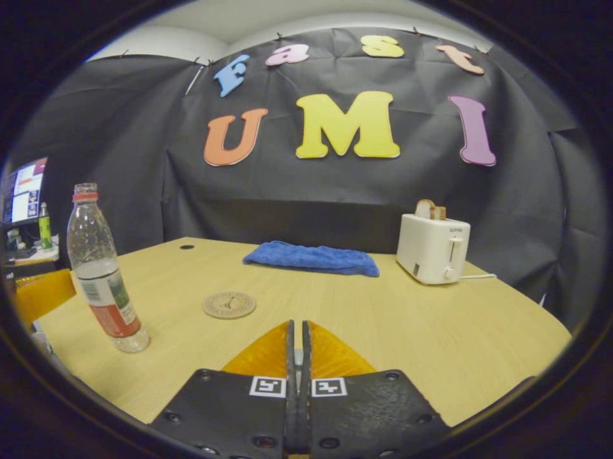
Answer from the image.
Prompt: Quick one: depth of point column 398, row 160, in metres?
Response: 0.572

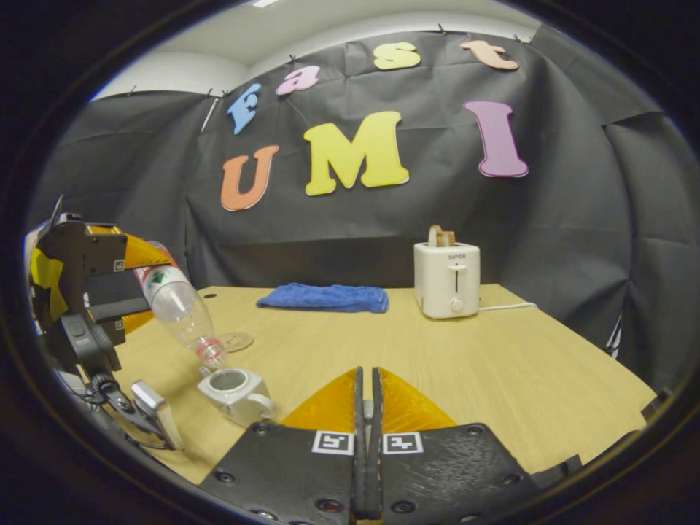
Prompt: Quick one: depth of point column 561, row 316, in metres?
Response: 0.480

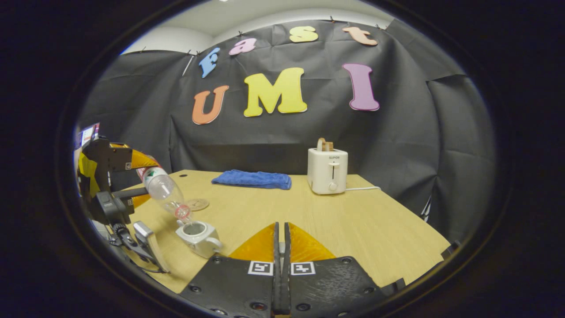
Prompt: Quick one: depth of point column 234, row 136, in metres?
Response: 0.768

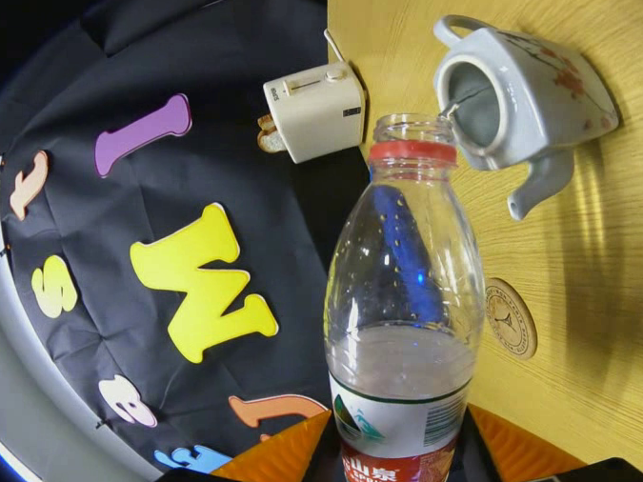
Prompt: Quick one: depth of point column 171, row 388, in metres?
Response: 0.710

